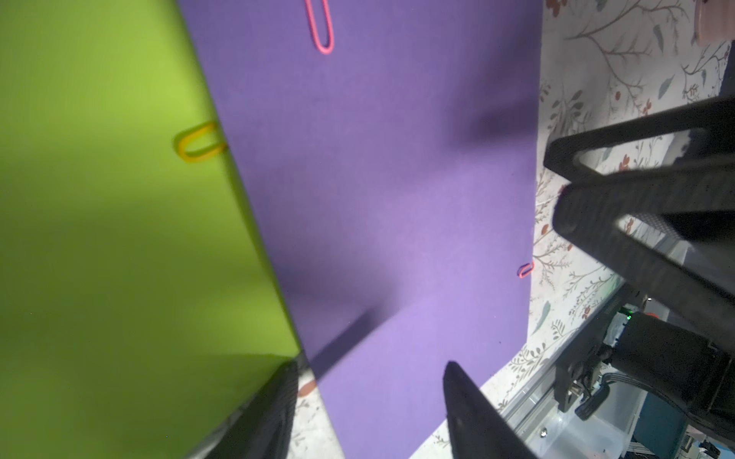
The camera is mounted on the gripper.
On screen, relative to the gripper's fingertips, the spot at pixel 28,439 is lower.
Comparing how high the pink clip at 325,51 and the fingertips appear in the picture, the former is higher.
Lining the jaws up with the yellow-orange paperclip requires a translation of 4.5 cm left and 7.4 cm up.
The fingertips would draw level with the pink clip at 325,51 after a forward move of 2.7 cm.
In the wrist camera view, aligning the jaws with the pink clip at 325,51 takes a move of 1.2 cm left and 9.7 cm up.
